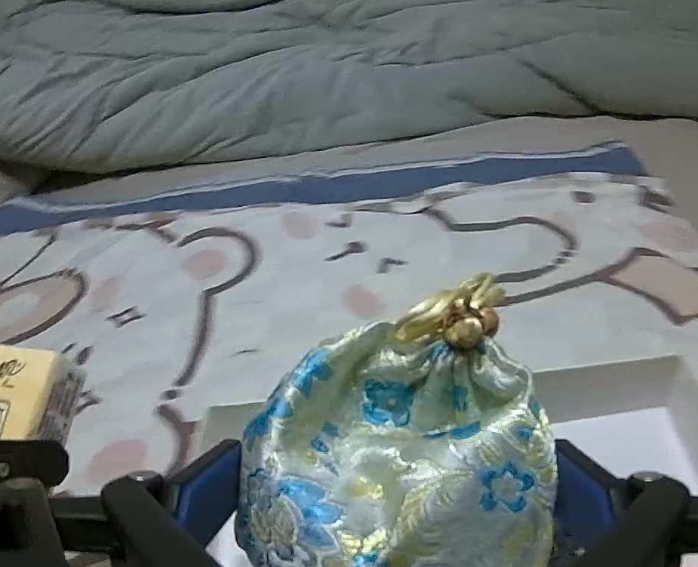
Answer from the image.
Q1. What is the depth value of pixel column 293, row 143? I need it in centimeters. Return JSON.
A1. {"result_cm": 75.0}

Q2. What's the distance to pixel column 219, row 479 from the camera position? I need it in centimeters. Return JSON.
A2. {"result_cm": 11.5}

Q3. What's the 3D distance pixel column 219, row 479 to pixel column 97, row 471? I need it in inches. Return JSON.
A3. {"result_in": 12.0}

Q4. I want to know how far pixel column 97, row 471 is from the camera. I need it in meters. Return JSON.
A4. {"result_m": 0.363}

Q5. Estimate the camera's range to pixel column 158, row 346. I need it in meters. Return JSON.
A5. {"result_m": 0.460}

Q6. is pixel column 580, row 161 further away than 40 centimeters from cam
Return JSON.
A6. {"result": true}

